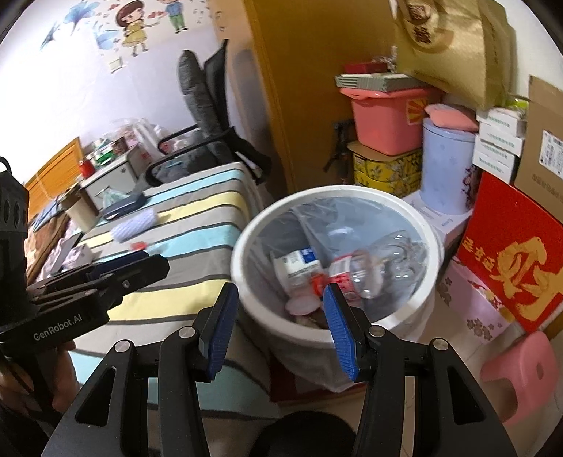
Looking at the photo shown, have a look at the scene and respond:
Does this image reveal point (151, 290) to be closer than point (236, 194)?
Yes

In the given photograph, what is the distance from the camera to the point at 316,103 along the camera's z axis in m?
0.62

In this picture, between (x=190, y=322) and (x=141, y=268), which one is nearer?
(x=141, y=268)

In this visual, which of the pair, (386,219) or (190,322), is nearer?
(190,322)

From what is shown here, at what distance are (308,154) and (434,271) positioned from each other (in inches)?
24.44

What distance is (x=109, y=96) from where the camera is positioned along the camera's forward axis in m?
0.89

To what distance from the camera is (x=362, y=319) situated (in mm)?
86

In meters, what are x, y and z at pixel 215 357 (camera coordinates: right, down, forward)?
(-0.023, 0.044, 0.065)

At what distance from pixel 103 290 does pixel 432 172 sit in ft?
2.32

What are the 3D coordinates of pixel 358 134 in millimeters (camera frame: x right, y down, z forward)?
(258, -315, 674)

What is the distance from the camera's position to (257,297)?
0.744 ft

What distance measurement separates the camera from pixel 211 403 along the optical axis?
0.454 feet

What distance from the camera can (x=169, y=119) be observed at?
111.4 cm

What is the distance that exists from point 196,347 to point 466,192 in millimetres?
690

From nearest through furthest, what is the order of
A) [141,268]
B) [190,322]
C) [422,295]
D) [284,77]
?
[141,268], [422,295], [190,322], [284,77]

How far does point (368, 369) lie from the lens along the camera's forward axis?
6.0cm

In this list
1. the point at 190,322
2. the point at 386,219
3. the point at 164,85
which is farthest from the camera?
the point at 164,85

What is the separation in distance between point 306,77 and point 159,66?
1011mm

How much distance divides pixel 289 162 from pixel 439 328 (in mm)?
754

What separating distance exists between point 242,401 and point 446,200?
66.6 cm

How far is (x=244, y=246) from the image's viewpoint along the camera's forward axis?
0.27 m

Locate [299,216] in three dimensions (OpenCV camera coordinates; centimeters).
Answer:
(2.8, -1.9, 34.7)

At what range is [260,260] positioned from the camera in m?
0.29
